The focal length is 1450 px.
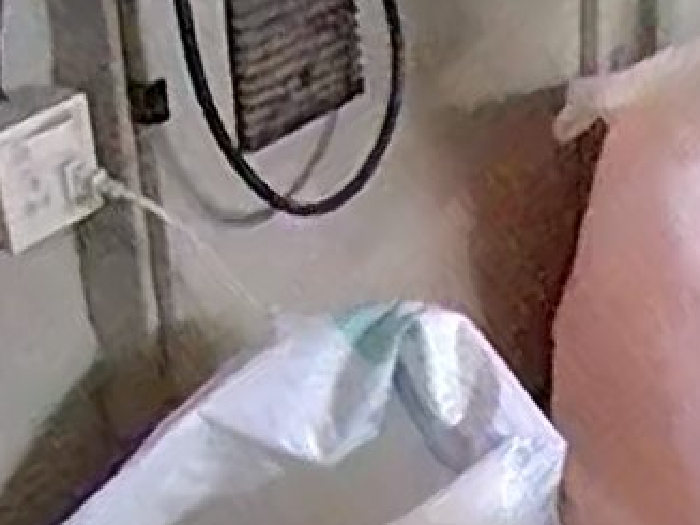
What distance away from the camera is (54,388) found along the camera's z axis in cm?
108.7

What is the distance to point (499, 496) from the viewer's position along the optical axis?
2.789ft

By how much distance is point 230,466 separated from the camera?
99.4 centimetres

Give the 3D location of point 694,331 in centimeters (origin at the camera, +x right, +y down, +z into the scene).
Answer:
(30.3, 6.0, 126.3)

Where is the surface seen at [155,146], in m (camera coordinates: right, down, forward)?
(-0.134, -0.080, 1.017)

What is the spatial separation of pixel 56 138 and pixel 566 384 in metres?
0.610

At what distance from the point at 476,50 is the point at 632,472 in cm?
42.3

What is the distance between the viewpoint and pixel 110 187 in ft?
3.326

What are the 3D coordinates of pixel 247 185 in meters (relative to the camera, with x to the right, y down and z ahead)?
(-0.077, -0.058, 1.099)

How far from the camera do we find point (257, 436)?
97.0 cm

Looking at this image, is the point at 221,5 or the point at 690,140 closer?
the point at 221,5

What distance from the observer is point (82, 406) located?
109.1cm

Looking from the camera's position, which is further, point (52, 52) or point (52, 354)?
point (52, 354)

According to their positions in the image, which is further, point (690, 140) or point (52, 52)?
point (690, 140)

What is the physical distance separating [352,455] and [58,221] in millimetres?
253

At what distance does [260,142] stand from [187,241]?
0.328ft

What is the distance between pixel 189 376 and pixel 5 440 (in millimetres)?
143

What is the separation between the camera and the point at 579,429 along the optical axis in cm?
138.8

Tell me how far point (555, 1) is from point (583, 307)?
0.313 meters

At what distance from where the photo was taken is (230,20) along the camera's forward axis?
1.041 m

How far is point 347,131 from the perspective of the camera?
115.9cm
